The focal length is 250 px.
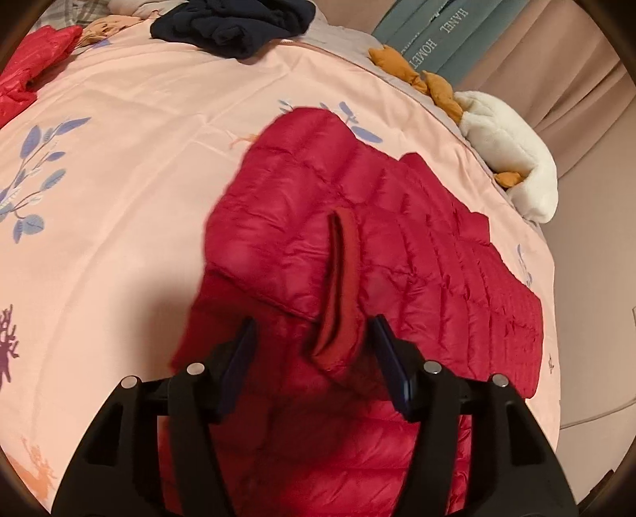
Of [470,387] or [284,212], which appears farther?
[284,212]

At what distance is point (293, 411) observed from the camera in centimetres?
10.7

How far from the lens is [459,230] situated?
295 mm

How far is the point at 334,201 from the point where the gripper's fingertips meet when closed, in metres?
0.080

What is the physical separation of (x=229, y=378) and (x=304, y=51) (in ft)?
1.836

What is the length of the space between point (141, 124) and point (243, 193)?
0.165 meters

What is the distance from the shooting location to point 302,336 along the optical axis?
4.92 inches

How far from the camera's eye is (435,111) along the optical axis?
0.431 meters

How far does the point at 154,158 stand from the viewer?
16.6 cm

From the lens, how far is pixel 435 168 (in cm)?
41.4

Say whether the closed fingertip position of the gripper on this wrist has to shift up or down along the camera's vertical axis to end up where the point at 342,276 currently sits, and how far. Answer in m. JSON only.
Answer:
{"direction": "up", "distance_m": 0.026}

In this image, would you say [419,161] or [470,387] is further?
[419,161]

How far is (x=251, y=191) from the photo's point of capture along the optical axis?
0.142 m

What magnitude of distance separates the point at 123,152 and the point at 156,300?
0.143m

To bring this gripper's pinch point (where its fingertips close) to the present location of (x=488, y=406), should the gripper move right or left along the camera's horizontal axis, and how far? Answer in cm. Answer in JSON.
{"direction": "right", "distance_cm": 5.5}

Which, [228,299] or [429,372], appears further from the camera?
[228,299]

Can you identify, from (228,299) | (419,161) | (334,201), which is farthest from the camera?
(419,161)

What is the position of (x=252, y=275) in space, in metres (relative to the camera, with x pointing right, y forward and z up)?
(-0.033, 0.126, -0.008)

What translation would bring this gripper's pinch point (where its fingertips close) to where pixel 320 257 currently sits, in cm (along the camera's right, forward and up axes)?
(0.3, 1.0, 3.6)

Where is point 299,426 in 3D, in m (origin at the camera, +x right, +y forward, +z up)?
(-0.008, 0.103, -0.084)

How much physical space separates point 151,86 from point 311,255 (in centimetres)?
30.0

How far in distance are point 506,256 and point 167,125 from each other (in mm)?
625

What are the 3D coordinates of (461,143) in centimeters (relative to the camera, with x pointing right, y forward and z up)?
(34.1, 45.7, 27.1)

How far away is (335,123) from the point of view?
0.581ft

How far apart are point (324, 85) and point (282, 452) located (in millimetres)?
504

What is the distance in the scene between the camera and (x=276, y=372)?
4.48 inches

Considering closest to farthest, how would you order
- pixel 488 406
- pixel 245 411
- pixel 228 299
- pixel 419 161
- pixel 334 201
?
pixel 488 406, pixel 245 411, pixel 228 299, pixel 334 201, pixel 419 161
